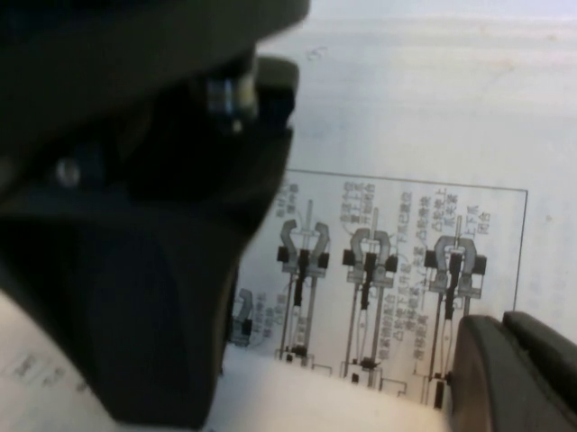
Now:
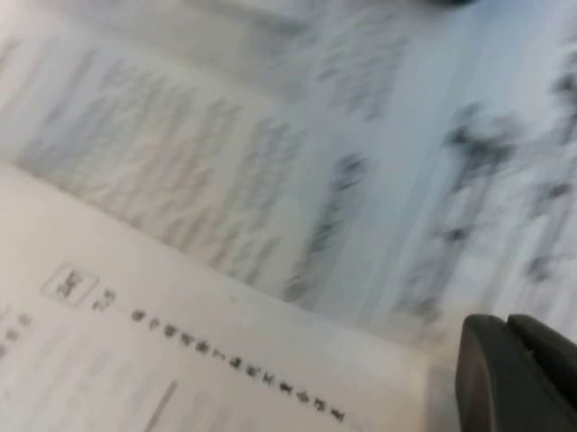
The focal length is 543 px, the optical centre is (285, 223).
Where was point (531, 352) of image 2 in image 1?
on the gripper
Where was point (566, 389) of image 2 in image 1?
on the gripper
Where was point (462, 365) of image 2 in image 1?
on the gripper
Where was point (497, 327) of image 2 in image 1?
on the gripper
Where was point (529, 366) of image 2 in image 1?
on the gripper
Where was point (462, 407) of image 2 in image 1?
on the gripper
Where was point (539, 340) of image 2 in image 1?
on the gripper
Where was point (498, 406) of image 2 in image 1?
on the gripper
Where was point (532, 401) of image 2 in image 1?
on the gripper
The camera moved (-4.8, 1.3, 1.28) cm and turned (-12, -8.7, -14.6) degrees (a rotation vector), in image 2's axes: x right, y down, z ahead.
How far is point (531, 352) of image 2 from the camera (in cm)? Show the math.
In image 1: it moves with the camera, so can't triangulate
Depth ≈ 9.5 cm
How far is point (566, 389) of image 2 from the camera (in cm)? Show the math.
In image 1: it moves with the camera, so can't triangulate
Depth ≈ 8.6 cm
